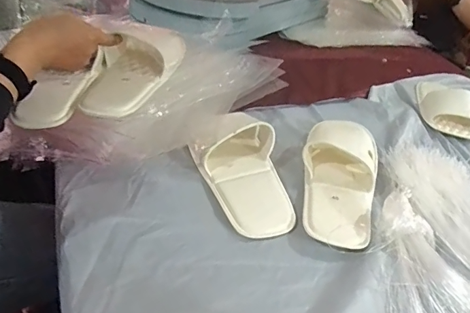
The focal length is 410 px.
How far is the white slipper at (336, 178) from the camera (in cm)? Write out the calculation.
Opposite edges: (341, 120), (341, 248)
Actual size parallel to the image plane ≈ 18.6 cm
Size in pixels = 248 - 120 = 128 px
Depth = focal length · actual size / size in pixels = 410 · 18.6 / 128 = 59.6 cm
